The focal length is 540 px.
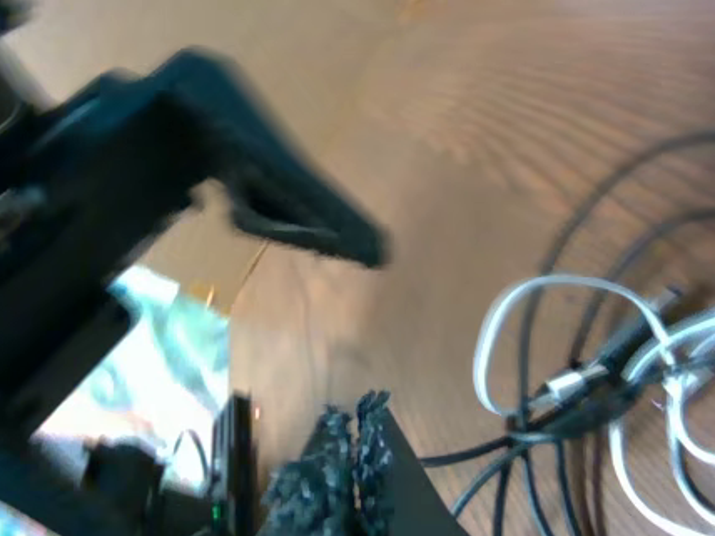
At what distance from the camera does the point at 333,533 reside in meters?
0.061

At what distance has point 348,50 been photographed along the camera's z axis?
2.975 ft

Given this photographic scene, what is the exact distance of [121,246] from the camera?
0.571ft

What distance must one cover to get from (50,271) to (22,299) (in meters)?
0.011

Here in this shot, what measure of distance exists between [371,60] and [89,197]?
840 mm

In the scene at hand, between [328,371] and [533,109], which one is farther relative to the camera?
[328,371]

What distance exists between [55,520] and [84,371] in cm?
6.7

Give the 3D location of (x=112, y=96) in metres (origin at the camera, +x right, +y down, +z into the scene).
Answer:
(-0.074, -0.052, 0.159)

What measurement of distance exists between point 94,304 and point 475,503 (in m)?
0.218

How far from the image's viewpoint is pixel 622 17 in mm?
366

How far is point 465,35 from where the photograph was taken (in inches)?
23.82

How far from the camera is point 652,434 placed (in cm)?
22.5

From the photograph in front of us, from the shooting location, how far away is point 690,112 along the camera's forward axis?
0.918ft

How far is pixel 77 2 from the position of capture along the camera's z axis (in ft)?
2.655

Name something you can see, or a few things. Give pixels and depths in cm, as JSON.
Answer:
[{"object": "white coil", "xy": [710, 393], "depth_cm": 21.2}]

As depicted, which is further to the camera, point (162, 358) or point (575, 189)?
point (162, 358)

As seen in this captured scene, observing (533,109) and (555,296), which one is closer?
(555,296)

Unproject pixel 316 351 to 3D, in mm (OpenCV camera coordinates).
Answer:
(-43, 87, 567)
